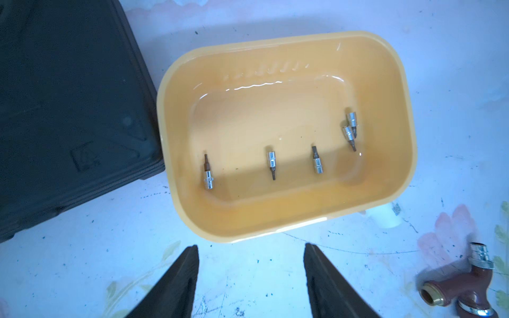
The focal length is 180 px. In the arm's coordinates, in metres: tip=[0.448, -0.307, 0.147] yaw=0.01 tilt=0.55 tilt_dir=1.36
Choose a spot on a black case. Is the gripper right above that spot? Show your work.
Black case: at (80, 144)
Going straight down, the gripper lands at: (238, 207)
Offset right in the image: about -0.130 m
Offset up in the image: about 0.063 m
Image right, in the arm's axes = (cos(yaw), sin(yaw)) = (cos(0.01), sin(0.01)) = (1.000, 0.010)
Image up, in the arm's axes = (-sin(yaw), cos(yaw)) = (-0.010, 1.000)
Move = offset right * image right + offset up * image up = -0.130 * (1.000, 0.010) + 0.063 * (-0.010, 1.000) = (-0.131, 0.062) m
Goal = tip + move = (0.448, -0.307) + (-0.131, 0.062) = (0.317, -0.245) m
Distance to move = sqrt((-0.131)^2 + 0.062^2) = 0.145 m
Lined up (within 0.02 m)? 0.145 >= 0.02, so no
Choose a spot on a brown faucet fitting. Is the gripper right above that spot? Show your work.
Brown faucet fitting: at (442, 289)
Going straight down, the gripper lands at: (238, 207)
Offset right in the image: about 0.271 m
Offset up in the image: about -0.110 m
Image right, in the arm's axes = (cos(yaw), sin(yaw)) = (cos(0.01), sin(0.01)) = (1.000, 0.010)
Image up, in the arm's axes = (-sin(yaw), cos(yaw)) = (-0.010, 1.000)
Move = offset right * image right + offset up * image up = 0.271 * (1.000, 0.010) + (-0.110) * (-0.010, 1.000) = (0.272, -0.107) m
Goal = tip + move = (0.448, -0.307) + (0.272, -0.107) = (0.720, -0.414) m
Distance to move = sqrt(0.272^2 + (-0.107)^2) = 0.292 m
Lined up (within 0.02 m)? 0.292 >= 0.02, so no
